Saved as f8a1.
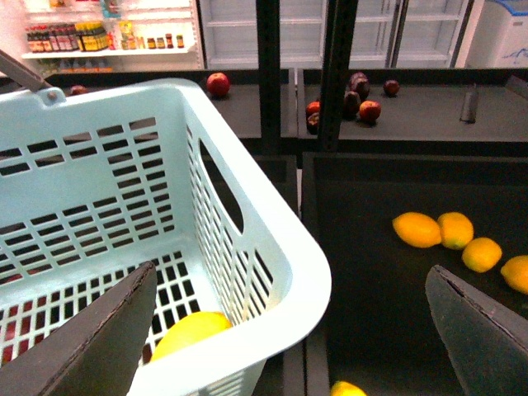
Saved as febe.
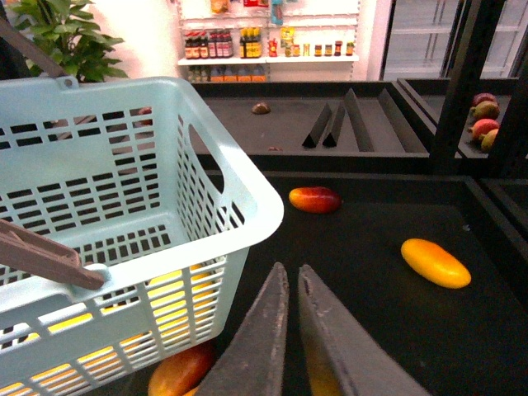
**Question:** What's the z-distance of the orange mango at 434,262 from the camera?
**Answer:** 58.1 cm

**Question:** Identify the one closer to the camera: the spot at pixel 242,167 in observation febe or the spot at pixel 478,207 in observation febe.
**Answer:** the spot at pixel 242,167 in observation febe

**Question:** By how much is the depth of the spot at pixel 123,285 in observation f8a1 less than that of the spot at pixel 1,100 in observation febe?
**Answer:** 24.6 cm

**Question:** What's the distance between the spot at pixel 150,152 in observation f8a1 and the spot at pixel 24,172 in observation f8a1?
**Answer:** 11.3 cm

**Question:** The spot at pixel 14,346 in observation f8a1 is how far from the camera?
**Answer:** 31.8 cm

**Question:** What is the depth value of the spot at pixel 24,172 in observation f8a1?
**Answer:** 29.1 cm

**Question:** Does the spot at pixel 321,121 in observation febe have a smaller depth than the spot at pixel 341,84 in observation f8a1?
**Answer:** no

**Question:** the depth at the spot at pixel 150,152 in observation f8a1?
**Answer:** 34.8 cm

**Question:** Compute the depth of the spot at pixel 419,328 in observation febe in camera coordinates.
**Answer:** 7.4 cm

